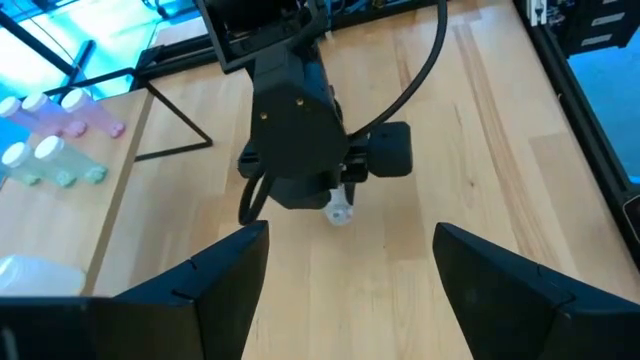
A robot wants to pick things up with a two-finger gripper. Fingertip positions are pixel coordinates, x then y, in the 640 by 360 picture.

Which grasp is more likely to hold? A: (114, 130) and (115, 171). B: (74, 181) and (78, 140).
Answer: B

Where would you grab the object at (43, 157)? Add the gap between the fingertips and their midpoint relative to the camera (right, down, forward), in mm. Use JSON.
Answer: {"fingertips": [[57, 181], [89, 144]], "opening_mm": 50, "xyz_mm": [-271, -23, 348]}

